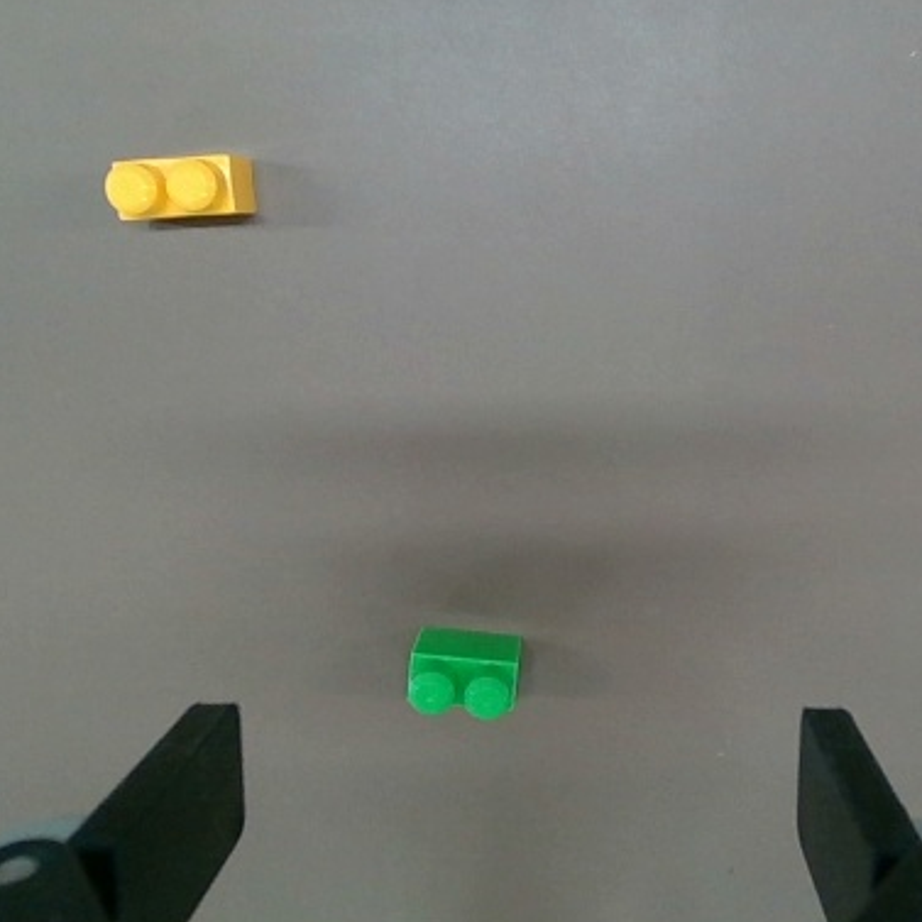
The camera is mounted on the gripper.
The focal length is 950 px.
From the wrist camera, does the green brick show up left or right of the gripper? Left for the green brick.
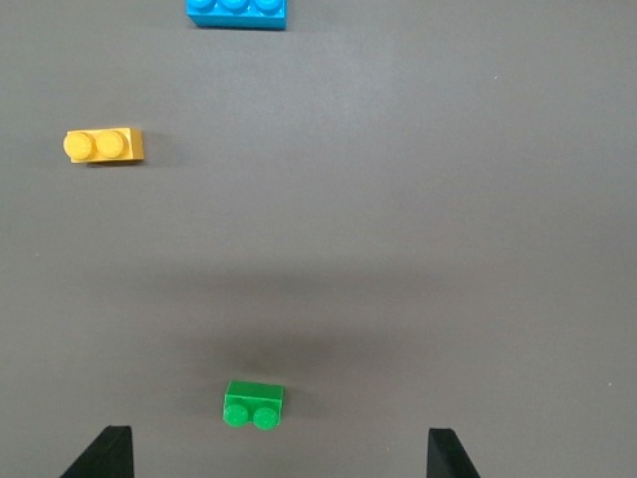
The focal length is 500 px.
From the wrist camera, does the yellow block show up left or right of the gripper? Left for the yellow block.
